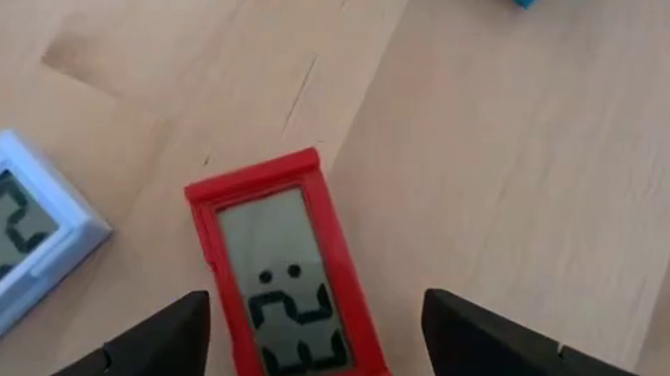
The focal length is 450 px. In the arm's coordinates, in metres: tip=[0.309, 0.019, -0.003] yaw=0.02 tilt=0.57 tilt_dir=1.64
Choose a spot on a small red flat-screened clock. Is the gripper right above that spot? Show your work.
Small red flat-screened clock: pixel (288, 288)
Where the gripper would land: (322, 309)
Gap right in the picture ≈ -0.009 m
Gap up in the picture ≈ 0.005 m
Picture right, in the arm's axes = (cos(yaw), sin(yaw)) = (cos(0.02), sin(0.02)) = (1.000, 0.020)
Picture up, in the arm's axes = (-sin(yaw), cos(yaw)) = (-0.020, 1.000)
Move = gap right × picture right + gap up × picture up = -0.009 × (1.000, 0.020) + 0.005 × (-0.020, 1.000) = (-0.009, 0.005) m
New position = tip + move = (0.309, 0.019) + (-0.009, 0.005) = (0.300, 0.024) m
Distance to move = √((-0.009)² + 0.005²) = 0.010 m
Lined up (within 0.02 m)? 0.010 < 0.02, so yes
